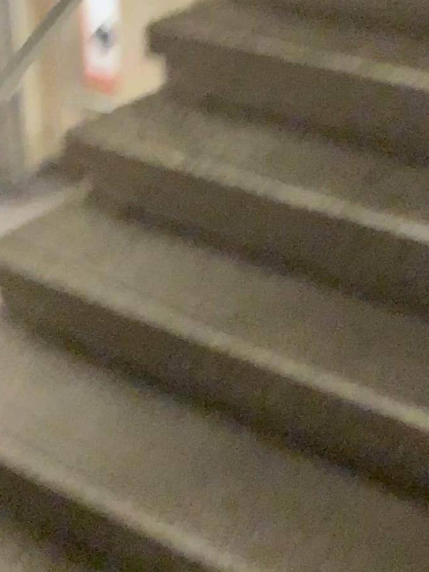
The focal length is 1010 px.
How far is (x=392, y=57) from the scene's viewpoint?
6.75 feet

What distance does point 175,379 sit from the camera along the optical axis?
5.93 feet

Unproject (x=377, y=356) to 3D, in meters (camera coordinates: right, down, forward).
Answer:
(0.27, 0.12, 1.70)

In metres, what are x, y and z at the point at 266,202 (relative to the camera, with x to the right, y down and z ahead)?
(0.10, -0.16, 1.92)

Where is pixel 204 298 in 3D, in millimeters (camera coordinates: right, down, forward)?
(-18, 22, 1848)

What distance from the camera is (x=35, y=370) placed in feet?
6.29

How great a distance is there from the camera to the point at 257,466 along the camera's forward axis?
167cm

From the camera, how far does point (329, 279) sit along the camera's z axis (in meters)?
1.84

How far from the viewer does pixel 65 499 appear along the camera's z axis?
1676 millimetres

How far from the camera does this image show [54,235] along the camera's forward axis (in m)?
2.08

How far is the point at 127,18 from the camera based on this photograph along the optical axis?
12.2 ft

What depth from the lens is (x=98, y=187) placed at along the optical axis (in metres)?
2.11
